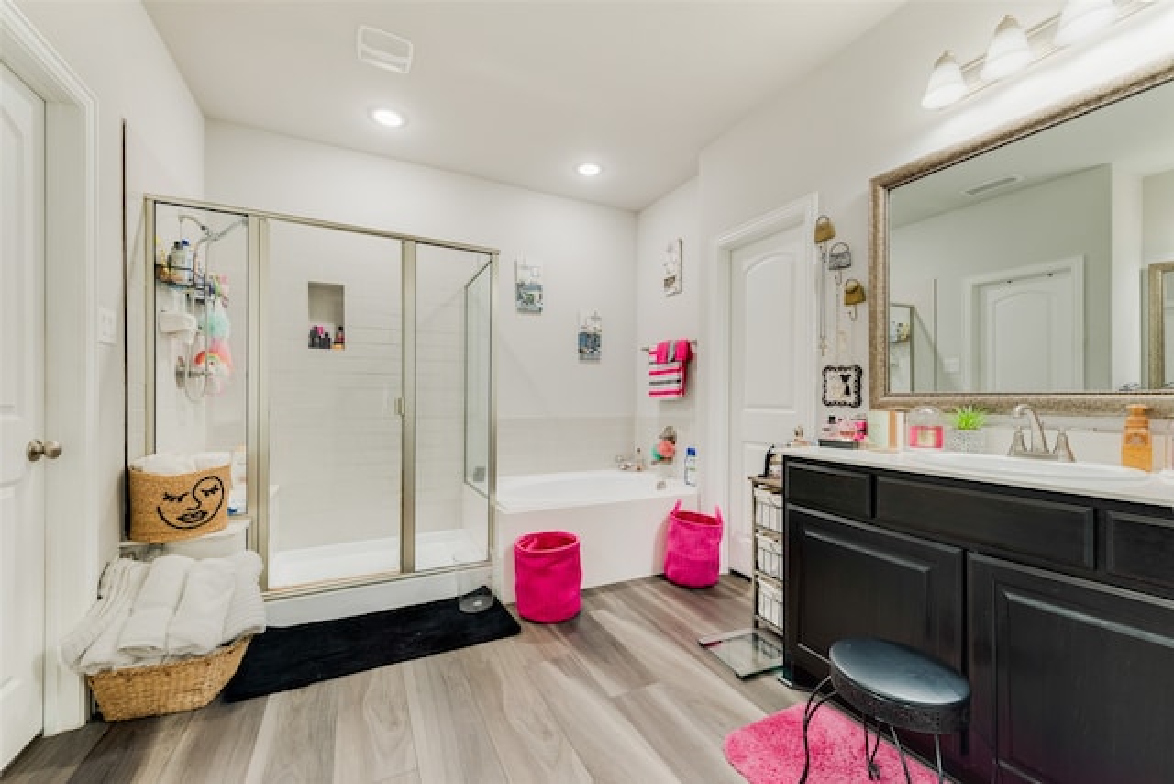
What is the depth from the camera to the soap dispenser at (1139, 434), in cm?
127.3
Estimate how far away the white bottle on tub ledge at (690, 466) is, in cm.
310.2
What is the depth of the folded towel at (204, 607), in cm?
163.9
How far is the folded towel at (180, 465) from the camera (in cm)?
183.0
